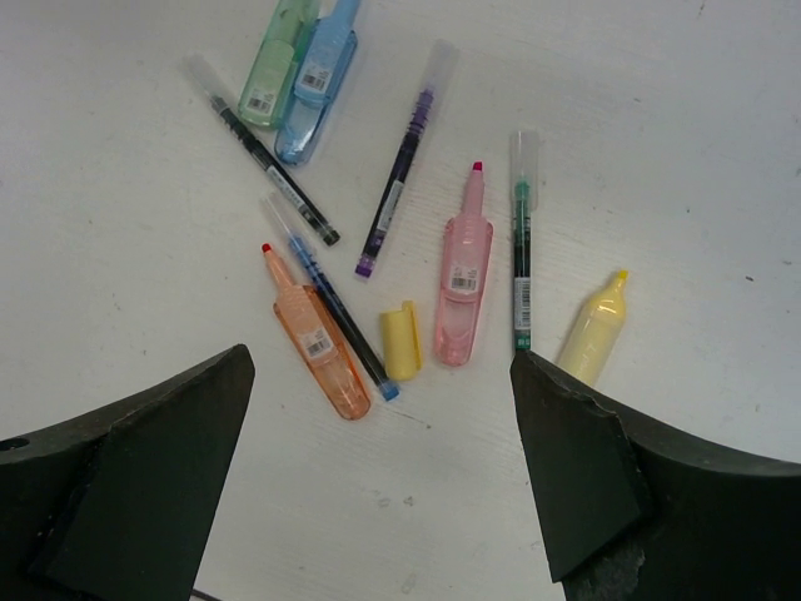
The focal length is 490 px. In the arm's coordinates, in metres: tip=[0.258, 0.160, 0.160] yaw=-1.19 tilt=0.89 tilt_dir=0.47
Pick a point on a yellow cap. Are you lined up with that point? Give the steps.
Yellow cap: pixel (402, 339)
Where the gripper would land if lowered vertically: (413, 338)
Gap right in the picture: about -0.006 m
Gap up in the picture: about -0.001 m
Picture right, in the arm's axes = (cos(yaw), sin(yaw)) = (cos(-1.19), sin(-1.19)) = (0.372, -0.928)
Picture up, in the arm's axes = (-sin(yaw), cos(yaw)) = (0.928, 0.372)
Move = gap right * picture right + gap up * picture up = -0.006 * (0.372, -0.928) + (-0.001) * (0.928, 0.372) = (-0.003, 0.005) m
Target = tip + move = (0.258, 0.160) + (-0.003, 0.005) = (0.255, 0.165) m
Length of the move = sqrt((-0.003)^2 + 0.005^2) = 0.006 m
Lined up (within 0.02 m)? 0.006 < 0.02, so yes
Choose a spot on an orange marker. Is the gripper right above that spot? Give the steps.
Orange marker: pixel (314, 338)
Where the gripper would land if lowered vertically: (413, 338)
Gap right in the picture: about -0.057 m
Gap up in the picture: about -0.001 m
Picture right, in the arm's axes = (cos(yaw), sin(yaw)) = (cos(-1.19), sin(-1.19)) = (0.372, -0.928)
Picture up, in the arm's axes = (-sin(yaw), cos(yaw)) = (0.928, 0.372)
Move = gap right * picture right + gap up * picture up = -0.057 * (0.372, -0.928) + (-0.001) * (0.928, 0.372) = (-0.022, 0.053) m
Target = tip + move = (0.258, 0.160) + (-0.022, 0.053) = (0.236, 0.213) m
Length of the move = sqrt((-0.022)^2 + 0.053^2) = 0.057 m
Lined up (within 0.02 m)? 0.057 >= 0.02, so no
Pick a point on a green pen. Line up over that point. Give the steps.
Green pen: pixel (521, 249)
Where the gripper would land if lowered vertically: (413, 338)
Gap right in the picture: about 0.060 m
Gap up in the picture: about 0.050 m
Picture right, in the arm's axes = (cos(yaw), sin(yaw)) = (cos(-1.19), sin(-1.19)) = (0.372, -0.928)
Picture up, in the arm's axes = (-sin(yaw), cos(yaw)) = (0.928, 0.372)
Move = gap right * picture right + gap up * picture up = 0.060 * (0.372, -0.928) + 0.050 * (0.928, 0.372) = (0.069, -0.037) m
Target = tip + move = (0.258, 0.160) + (0.069, -0.037) = (0.327, 0.123) m
Length of the move = sqrt(0.069^2 + (-0.037)^2) = 0.078 m
Already lined up (within 0.02 m)? 0.078 >= 0.02, so no
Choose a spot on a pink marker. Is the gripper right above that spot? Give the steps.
Pink marker: pixel (464, 283)
Where the gripper would land if lowered vertically: (413, 338)
Gap right in the picture: about 0.029 m
Gap up in the picture: about 0.032 m
Picture right, in the arm's axes = (cos(yaw), sin(yaw)) = (cos(-1.19), sin(-1.19)) = (0.372, -0.928)
Picture up, in the arm's axes = (-sin(yaw), cos(yaw)) = (0.928, 0.372)
Move = gap right * picture right + gap up * picture up = 0.029 * (0.372, -0.928) + 0.032 * (0.928, 0.372) = (0.040, -0.015) m
Target = tip + move = (0.258, 0.160) + (0.040, -0.015) = (0.298, 0.145) m
Length of the move = sqrt(0.040^2 + (-0.015)^2) = 0.043 m
Lined up (within 0.02 m)? 0.043 >= 0.02, so no
